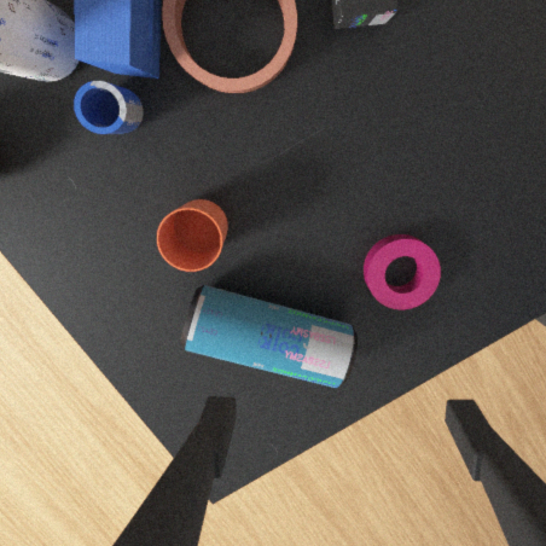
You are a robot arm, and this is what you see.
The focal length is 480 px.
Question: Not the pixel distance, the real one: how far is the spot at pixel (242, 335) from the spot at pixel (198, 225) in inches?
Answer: 3.7in

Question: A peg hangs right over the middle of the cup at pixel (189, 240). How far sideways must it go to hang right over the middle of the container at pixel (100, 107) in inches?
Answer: 4.1in

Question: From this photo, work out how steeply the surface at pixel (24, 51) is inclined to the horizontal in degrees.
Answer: 90°

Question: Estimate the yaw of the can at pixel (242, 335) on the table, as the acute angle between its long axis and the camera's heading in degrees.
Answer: 75°

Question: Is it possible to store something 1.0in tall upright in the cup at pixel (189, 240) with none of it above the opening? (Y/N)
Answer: Y

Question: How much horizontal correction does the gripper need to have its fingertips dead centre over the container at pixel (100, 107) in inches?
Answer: 6.4in

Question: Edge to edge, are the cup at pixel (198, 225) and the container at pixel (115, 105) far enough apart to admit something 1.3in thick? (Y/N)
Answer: Y

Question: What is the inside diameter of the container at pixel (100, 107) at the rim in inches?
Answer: 1.0in

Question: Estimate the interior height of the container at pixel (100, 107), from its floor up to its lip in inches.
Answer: 1.4in

